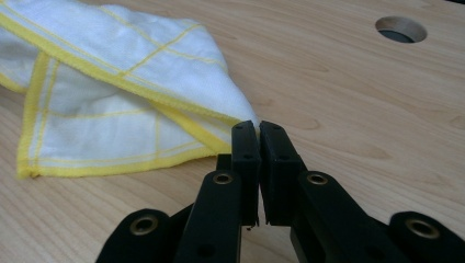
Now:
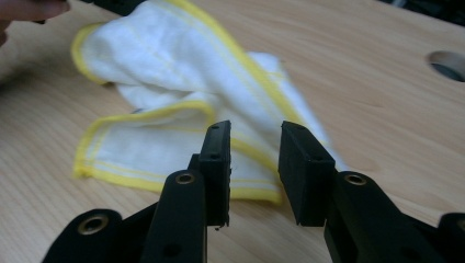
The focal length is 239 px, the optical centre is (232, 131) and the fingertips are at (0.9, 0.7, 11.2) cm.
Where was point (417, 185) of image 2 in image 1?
[357, 138]
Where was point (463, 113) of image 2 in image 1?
[407, 71]
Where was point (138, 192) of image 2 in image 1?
[90, 180]
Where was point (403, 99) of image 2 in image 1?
[350, 63]
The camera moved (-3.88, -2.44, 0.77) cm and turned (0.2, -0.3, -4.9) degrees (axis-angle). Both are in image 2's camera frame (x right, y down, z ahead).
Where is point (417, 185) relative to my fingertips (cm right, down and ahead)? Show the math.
Match in image 1: (357, 138)
Lens distortion: small
Corrected for the turn = (357, 138) rotated by (-0.2, 0.3, 4.9) degrees = (358, 150)
Shift in x = 358 - 417 = -59 px
Pixels from centre = 358 - 232 = 126 px
Depth = (focal length * move right - pixels from centre * move ahead) / shift = (239 * (-3.88) - 126 * 0.77) / (-59) = (-927.32 - 97.02) / (-59) = -1024.34 / (-59) = 17.4 cm
Right of the camera = (x - centre x) * depth / focal length = (417 - 232) * 17.4 / 239 = 13.5 cm
Down from the camera = (y - centre y) * depth / focal length = (185 - 131) * 17.4 / 239 = 3.9 cm
From the fingertips = (right, down, depth) - fingertips = (13.5, 3.9, 17.4) - (0.9, 0.7, 11.2) = (12.6, 3.2, 6.2) cm
Would the fingertips close on that exact spot? no
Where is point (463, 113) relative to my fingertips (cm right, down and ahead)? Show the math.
Match in image 1: (407, 71)
Lens distortion: small
Corrected for the turn = (407, 71) rotated by (-0.2, 0.3, 4.9) degrees = (413, 87)
Shift in x = 413 - 463 = -50 px
Pixels from centre = 413 - 232 = 181 px
Depth = (focal length * move right - pixels from centre * move ahead) / shift = (239 * (-3.88) - 181 * 0.77) / (-50) = (-927.32 - 139.37) / (-50) = -1066.69 / (-50) = 21.3 cm
Right of the camera ~ 20.8 cm
Down from the camera ~ -1.6 cm
From the fingertips = (right, down, depth) - fingertips = (20.8, -1.6, 21.3) - (0.9, 0.7, 11.2) = (19.9, -2.3, 10.1) cm
Would the fingertips close on that exact spot? no
